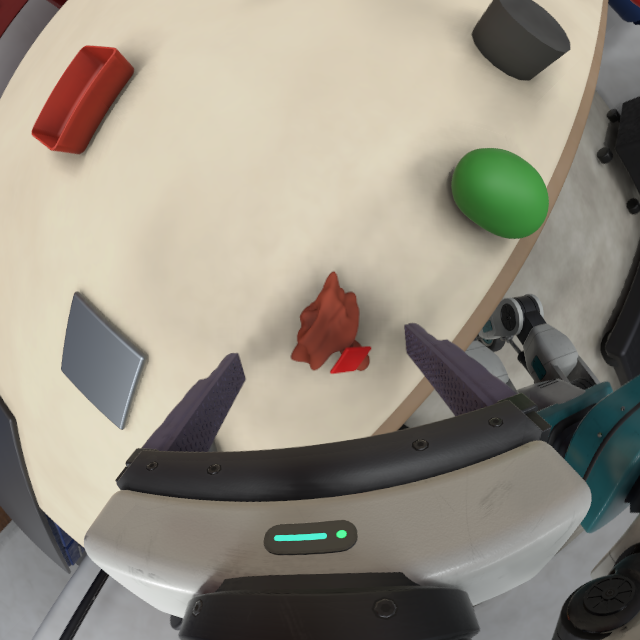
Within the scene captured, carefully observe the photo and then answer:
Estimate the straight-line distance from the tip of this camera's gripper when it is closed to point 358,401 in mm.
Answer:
71

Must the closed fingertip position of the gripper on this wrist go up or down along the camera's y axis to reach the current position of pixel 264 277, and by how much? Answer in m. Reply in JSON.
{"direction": "up", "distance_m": 0.061}

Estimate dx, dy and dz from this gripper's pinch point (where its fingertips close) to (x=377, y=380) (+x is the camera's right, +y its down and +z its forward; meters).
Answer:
(0.050, 0.029, 0.032)

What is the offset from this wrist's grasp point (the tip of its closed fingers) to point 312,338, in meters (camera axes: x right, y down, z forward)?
(-0.007, -0.013, -0.017)

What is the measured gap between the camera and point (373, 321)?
0.744 feet

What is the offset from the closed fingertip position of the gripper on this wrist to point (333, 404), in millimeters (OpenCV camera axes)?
(11, 53, 39)

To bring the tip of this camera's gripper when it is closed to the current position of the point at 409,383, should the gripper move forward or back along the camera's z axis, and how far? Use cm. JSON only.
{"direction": "forward", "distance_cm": 3.2}

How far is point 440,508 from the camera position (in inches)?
1.69

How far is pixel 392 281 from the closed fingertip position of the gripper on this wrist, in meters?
0.082

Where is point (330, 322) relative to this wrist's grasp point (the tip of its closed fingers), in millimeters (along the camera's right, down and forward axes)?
(5, -24, -13)

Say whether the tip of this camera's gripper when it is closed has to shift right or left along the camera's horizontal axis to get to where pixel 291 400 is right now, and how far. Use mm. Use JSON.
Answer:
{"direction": "left", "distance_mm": 29}

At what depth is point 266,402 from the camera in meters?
0.249

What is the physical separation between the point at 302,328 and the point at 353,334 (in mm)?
37

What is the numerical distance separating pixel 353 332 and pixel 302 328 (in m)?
0.037

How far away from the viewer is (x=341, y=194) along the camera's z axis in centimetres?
20.4

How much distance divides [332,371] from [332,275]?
2.70 inches

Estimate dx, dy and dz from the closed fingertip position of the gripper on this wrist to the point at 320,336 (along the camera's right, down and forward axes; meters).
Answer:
(-0.002, -0.014, -0.014)

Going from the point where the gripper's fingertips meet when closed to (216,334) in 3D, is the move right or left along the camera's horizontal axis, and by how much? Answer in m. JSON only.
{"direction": "left", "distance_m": 0.096}

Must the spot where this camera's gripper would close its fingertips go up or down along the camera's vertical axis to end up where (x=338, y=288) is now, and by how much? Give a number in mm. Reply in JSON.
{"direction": "up", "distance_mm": 48}

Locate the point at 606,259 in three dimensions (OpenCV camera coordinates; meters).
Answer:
(1.777, -0.375, 0.992)
